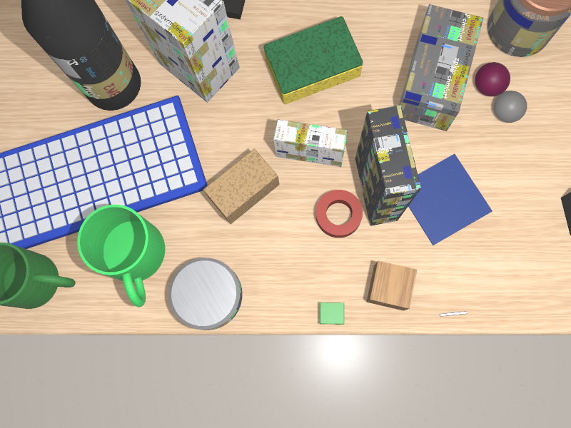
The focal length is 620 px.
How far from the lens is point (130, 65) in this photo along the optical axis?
2.569 feet

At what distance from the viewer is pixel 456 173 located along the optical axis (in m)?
0.787

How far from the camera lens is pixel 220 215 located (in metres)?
0.790

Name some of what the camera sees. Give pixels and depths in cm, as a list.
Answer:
- ball [510,106]: 76.6 cm
- mug [120,247]: 78.1 cm
- can [205,294]: 73.5 cm

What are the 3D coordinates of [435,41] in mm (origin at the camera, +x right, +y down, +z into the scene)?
(180, -208, 753)

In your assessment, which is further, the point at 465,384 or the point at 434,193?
the point at 465,384

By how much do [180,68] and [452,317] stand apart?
44.7 cm

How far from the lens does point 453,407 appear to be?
135.1cm

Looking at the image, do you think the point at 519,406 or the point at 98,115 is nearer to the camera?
the point at 98,115

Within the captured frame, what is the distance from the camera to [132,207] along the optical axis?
78.1 centimetres

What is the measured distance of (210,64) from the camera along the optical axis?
749 millimetres

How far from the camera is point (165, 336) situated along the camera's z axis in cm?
140.4

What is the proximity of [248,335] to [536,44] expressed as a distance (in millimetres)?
879

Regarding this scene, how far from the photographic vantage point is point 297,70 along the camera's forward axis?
782 millimetres

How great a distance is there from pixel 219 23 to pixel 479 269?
424 mm

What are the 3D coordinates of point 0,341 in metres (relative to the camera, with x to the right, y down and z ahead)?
(-0.645, 0.288, 1.414)

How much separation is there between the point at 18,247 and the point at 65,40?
9.39 inches
